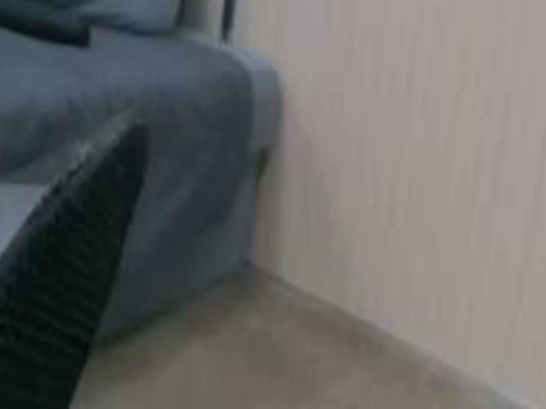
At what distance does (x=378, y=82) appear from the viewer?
1093 millimetres

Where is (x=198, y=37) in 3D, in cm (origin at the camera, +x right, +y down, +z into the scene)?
(-12.4, -21.3, 119.7)

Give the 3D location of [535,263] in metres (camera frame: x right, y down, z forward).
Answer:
(0.392, 0.069, 1.003)

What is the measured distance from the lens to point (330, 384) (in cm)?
102.9

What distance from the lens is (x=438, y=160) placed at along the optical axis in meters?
1.060

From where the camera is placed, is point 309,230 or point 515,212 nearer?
point 515,212

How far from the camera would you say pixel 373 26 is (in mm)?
1082

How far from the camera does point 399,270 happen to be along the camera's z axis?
1127 millimetres

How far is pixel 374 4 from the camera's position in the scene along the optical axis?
3.525 feet

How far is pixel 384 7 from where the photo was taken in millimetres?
1066

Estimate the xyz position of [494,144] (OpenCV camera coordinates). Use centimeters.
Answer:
(33.2, -6.5, 100.7)

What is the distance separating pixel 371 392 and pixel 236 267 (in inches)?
12.97

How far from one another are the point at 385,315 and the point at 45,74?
59.8cm

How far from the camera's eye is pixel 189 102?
38.55 inches

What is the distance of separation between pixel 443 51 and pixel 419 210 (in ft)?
0.643

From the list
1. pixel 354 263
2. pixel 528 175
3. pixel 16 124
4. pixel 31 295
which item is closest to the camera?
pixel 31 295

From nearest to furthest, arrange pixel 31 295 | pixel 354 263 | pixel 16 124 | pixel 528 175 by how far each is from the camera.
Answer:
pixel 31 295
pixel 16 124
pixel 528 175
pixel 354 263

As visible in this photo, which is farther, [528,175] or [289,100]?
[289,100]

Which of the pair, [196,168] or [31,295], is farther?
[196,168]

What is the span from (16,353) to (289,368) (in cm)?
96.4

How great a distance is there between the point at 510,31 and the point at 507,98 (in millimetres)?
74

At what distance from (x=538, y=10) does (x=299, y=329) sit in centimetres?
52.6

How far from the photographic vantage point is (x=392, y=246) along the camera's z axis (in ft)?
3.696
